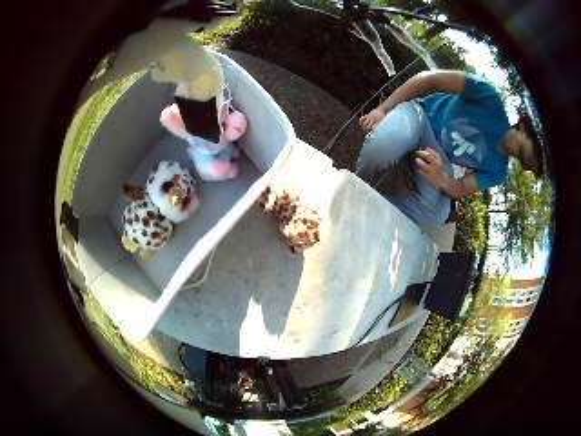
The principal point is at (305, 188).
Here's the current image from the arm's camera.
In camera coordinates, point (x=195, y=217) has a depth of 201 mm.
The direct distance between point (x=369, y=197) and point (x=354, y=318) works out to 408 mm.
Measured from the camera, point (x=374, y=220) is 391 mm away.
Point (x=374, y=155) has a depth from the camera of 463 mm.
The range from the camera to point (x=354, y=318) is 350 mm.
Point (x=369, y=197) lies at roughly 387 mm from the camera.
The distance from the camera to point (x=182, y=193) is 151 mm.
